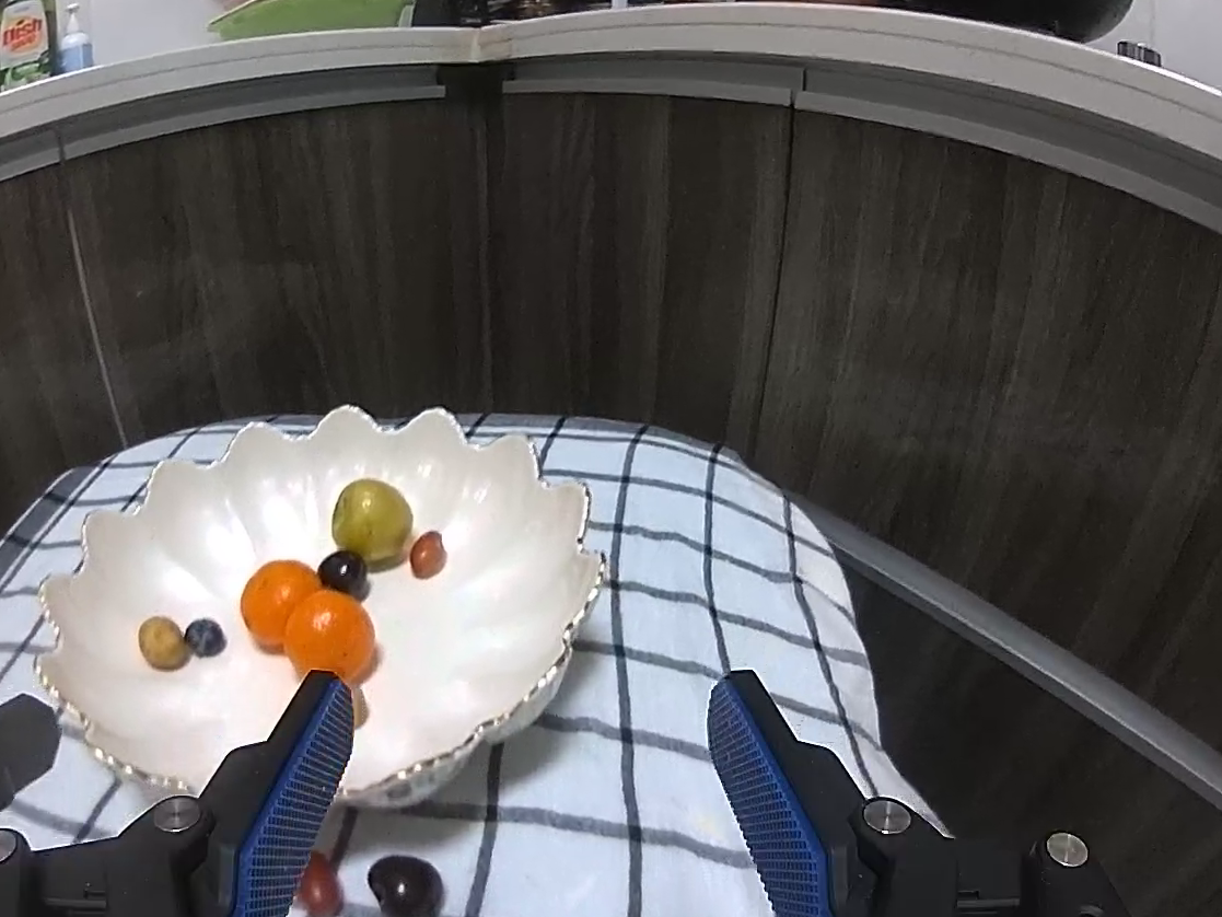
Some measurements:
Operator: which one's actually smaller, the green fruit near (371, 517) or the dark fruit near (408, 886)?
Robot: dark fruit
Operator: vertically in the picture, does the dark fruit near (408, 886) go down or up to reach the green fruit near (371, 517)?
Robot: up
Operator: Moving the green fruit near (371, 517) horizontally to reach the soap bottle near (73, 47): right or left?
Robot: left
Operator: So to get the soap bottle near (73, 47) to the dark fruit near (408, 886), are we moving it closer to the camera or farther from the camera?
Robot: closer
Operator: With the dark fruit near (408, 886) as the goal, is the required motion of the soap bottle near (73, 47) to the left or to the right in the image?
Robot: right
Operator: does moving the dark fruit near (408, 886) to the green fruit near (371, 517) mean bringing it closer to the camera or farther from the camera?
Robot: farther
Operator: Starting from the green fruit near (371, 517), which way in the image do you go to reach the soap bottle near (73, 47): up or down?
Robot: up
